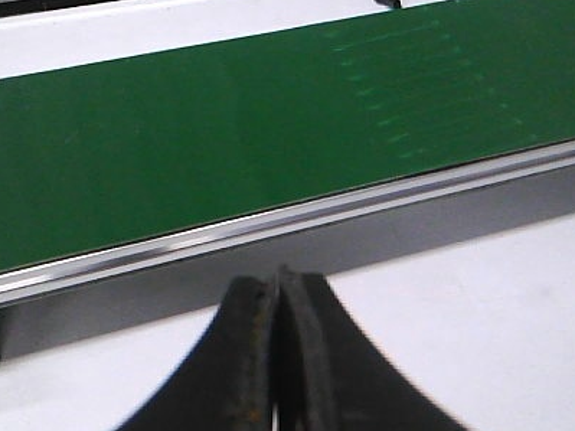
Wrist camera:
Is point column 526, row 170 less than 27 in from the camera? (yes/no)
yes

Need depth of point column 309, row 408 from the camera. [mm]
Estimated at 83 mm.

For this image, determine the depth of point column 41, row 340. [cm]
I'd estimate 39.1 cm.

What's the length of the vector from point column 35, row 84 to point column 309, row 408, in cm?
Somewhere around 38.9 cm.

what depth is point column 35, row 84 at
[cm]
About 42.5 cm from the camera.

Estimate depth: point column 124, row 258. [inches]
Roughly 13.9 in.

